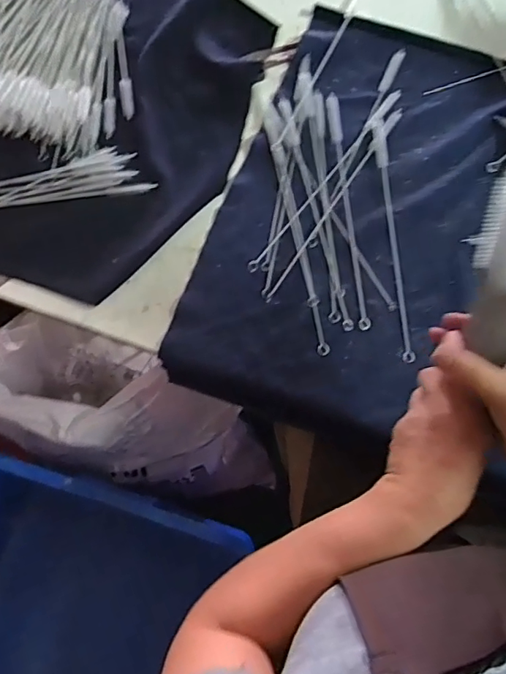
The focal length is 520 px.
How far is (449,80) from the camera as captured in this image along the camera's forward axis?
2.055 ft

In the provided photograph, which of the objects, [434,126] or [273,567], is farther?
[434,126]

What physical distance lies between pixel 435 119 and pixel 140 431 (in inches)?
21.12

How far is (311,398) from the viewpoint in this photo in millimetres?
521

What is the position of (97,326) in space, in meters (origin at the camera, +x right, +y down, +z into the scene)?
(-0.161, -0.011, 0.539)

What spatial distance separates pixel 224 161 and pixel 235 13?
0.221 m

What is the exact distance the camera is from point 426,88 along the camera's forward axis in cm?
63.8

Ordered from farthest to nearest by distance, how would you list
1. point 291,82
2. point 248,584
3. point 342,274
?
point 291,82 → point 342,274 → point 248,584

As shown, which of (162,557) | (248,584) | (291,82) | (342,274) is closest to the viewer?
(248,584)

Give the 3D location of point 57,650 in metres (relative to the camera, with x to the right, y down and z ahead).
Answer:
(-0.309, 0.496, 0.819)

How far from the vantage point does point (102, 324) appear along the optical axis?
0.539m

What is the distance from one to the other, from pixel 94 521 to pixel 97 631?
17.9cm

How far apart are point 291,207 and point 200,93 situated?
0.191 meters

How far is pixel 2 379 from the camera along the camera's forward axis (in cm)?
76.7

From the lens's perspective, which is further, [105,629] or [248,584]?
[105,629]

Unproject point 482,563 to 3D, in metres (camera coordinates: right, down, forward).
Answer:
(0.154, 0.152, 0.348)

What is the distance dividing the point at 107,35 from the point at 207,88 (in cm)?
14.3

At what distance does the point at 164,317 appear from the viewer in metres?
0.547

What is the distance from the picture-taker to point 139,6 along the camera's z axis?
0.655m

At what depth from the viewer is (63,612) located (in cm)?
82.5

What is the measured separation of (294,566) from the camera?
0.368m

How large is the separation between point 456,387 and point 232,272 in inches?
10.83
